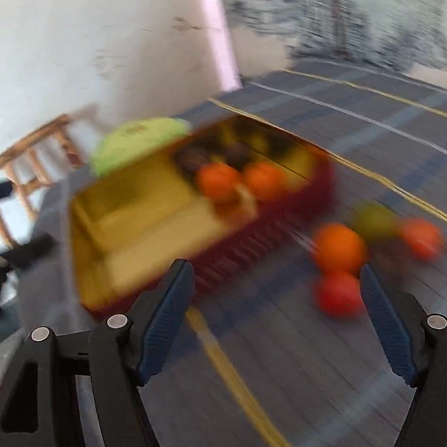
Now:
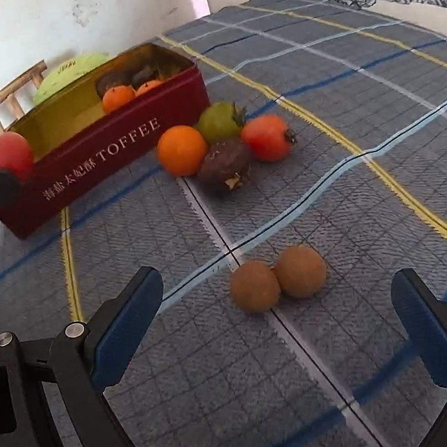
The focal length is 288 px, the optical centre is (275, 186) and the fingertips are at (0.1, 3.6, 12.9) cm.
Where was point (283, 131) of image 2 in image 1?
[434, 230]
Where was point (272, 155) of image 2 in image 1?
[431, 253]
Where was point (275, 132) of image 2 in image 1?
[430, 232]
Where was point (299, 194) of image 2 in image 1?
out of view
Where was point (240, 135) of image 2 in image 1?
[401, 235]
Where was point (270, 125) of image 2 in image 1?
[425, 225]
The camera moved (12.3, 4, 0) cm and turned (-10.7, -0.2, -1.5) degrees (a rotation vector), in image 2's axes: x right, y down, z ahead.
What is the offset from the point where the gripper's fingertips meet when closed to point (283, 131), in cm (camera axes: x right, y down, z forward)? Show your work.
Same point in image 1: (434, 230)
Lens distortion: too large to triangulate
Depth by eye ≈ 19.0 cm
Right of the camera = (x - centre x) * depth / focal length = (283 - 275) * 19.0 / 288 = 0.5 cm
Down from the camera = (y - centre y) * depth / focal length = (131 - 186) * 19.0 / 288 = -3.6 cm
Offset = (right, down, depth) - fingertips = (0.5, -3.6, 19.0) - (0.1, 3.6, 12.9) = (0.4, -7.2, 6.1) cm
If I closed now, would that point be between the fingertips? no
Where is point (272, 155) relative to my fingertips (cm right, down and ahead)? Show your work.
Same point in image 1: (431, 253)
Lens distortion: too large to triangulate
Depth by eye ≈ 19.3 cm
Right of the camera = (x - centre x) * depth / focal length = (272 - 275) * 19.3 / 288 = -0.2 cm
Down from the camera = (y - centre y) * depth / focal length = (155 - 186) * 19.3 / 288 = -2.1 cm
Offset = (right, down, depth) - fingertips = (-0.2, -2.1, 19.3) - (0.1, 3.6, 12.9) = (-0.3, -5.7, 6.4) cm
If I closed now, would that point be between the fingertips? no
